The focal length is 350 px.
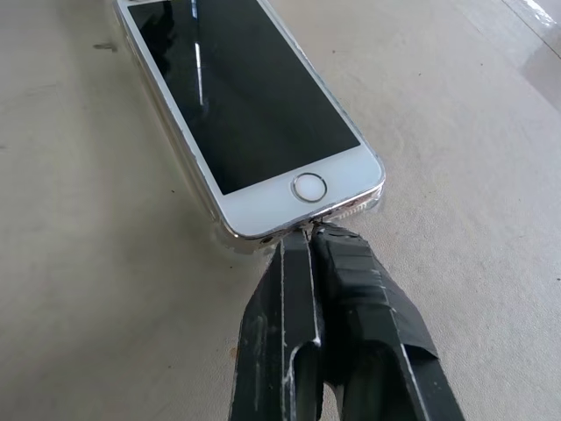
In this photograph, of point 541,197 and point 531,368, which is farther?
point 541,197

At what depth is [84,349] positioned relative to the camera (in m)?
0.089

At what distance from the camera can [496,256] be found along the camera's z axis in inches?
4.58

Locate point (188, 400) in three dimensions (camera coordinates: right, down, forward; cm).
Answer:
(-2.2, 4.8, 8.6)

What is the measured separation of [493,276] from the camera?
11.3 centimetres

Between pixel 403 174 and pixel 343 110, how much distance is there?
0.033m

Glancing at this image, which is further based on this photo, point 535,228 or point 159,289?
point 535,228

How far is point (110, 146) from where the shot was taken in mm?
117

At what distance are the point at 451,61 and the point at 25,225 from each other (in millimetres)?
186

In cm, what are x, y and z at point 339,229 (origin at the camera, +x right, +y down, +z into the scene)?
(1.6, 0.5, 8.5)

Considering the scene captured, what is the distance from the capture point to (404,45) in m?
0.162

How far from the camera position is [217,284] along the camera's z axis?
0.332 feet

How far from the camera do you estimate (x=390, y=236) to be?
0.376ft

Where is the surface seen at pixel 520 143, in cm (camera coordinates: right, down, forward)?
(10.3, -2.8, 14.4)

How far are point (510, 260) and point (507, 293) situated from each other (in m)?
0.013

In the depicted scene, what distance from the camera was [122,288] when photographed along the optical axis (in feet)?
0.319

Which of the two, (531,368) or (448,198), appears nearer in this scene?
(531,368)

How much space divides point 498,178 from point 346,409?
11.3 cm

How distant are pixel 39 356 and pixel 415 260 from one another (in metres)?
0.111

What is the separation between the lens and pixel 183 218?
109mm
